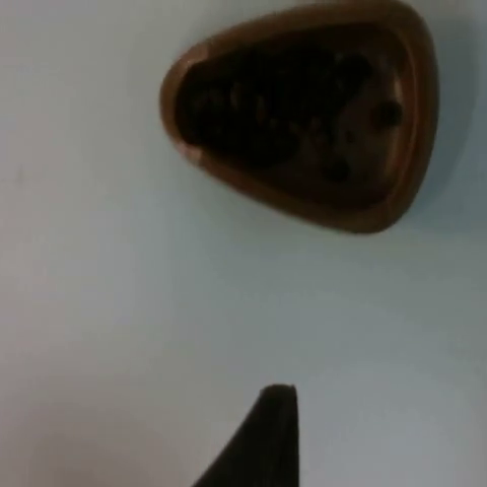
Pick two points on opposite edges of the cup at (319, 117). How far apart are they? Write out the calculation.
Real span ~ 9.7 cm
Edge pixels: (160, 117), (437, 117)
Apparent span = 437 - 160 = 277 px
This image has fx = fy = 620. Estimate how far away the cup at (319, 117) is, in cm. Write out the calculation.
Distance from the camera = focal length * real span / apparent span = 620 * 9.7 / 277 = 21.7 cm
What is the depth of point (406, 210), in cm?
21.3
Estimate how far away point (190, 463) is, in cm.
25.4
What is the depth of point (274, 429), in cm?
9.7
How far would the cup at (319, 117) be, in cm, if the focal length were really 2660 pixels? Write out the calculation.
Distance from the camera = focal length * real span / apparent span = 2660 * 9.7 / 277 = 93.1 cm
